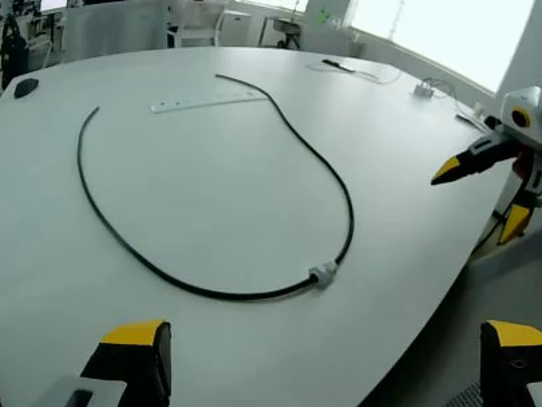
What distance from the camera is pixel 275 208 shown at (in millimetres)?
389

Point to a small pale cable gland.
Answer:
(323, 272)

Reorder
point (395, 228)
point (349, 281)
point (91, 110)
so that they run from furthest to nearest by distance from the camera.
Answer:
point (91, 110) → point (395, 228) → point (349, 281)

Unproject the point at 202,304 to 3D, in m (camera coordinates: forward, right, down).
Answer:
(0.259, -0.069, 0.097)

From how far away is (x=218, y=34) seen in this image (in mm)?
2476

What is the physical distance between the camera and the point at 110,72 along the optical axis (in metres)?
0.774

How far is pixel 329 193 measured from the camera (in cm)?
43.6

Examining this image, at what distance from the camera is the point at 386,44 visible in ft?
8.318

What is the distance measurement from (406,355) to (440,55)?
2.866 metres

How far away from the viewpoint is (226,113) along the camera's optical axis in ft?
2.018

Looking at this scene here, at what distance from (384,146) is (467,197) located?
0.232 metres

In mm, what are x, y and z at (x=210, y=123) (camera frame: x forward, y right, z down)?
(559, -127, -161)

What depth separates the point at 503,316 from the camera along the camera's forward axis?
23.7 cm

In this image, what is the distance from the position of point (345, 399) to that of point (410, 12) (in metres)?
3.261

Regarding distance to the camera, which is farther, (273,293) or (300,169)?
(300,169)

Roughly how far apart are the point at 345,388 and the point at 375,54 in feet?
10.644

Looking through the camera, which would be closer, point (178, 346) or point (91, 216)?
point (178, 346)

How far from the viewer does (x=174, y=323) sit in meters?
0.238
